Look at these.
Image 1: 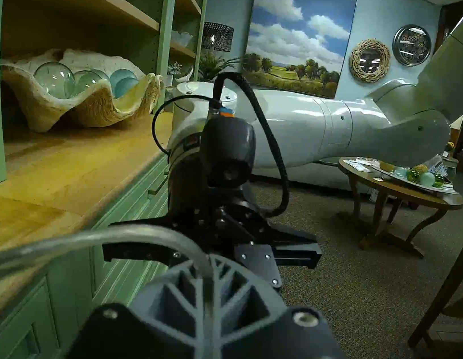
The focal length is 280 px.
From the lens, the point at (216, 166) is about 0.16 m away.
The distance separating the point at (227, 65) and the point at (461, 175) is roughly 4.09 m.
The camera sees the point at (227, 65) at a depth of 2.96 m.
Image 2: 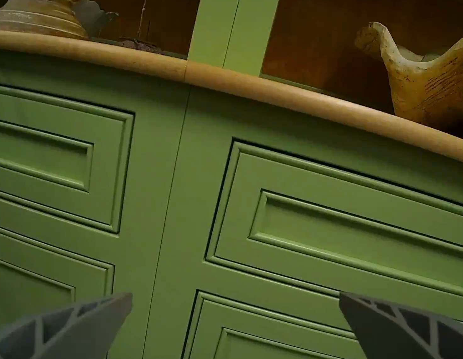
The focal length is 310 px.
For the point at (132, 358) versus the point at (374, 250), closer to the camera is the point at (374, 250).
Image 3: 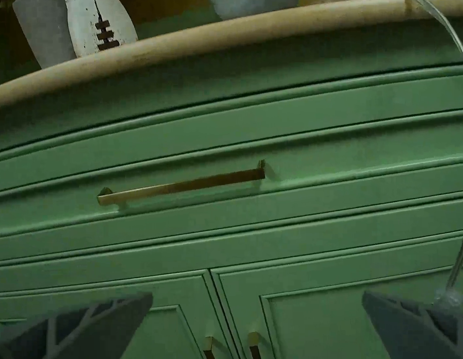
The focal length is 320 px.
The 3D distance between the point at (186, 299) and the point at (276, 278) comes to 0.11 m.
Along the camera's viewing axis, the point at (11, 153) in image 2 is 0.34 m out.
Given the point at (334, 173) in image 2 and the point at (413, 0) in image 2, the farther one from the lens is the point at (413, 0) in image 2.
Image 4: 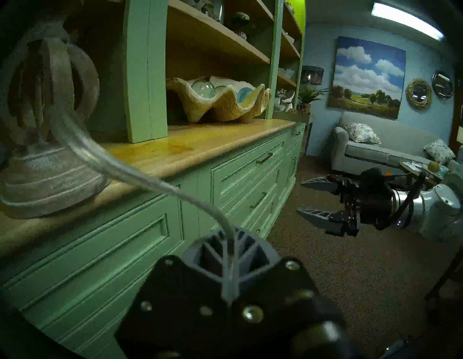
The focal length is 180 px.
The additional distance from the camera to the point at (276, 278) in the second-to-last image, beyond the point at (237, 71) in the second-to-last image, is 0.09 m.
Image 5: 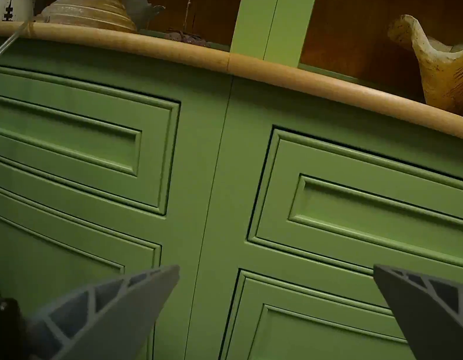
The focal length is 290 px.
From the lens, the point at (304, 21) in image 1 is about 3.08 m away.
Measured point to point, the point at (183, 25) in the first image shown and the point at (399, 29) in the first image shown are 2.74 m apart.
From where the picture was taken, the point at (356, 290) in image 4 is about 0.84 m away.
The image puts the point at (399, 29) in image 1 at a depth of 3.05 m.
